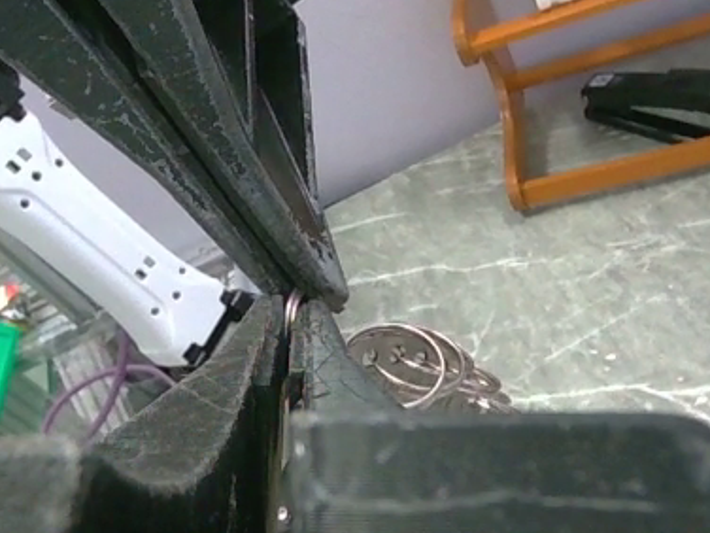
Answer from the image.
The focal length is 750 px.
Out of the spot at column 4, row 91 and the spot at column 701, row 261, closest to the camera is the spot at column 4, row 91.
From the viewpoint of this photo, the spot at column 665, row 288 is 56.0 centimetres away.
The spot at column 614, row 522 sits 3.2 centimetres from the camera.
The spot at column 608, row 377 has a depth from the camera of 53.5 centimetres.
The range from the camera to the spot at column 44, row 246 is 50.0 centimetres.
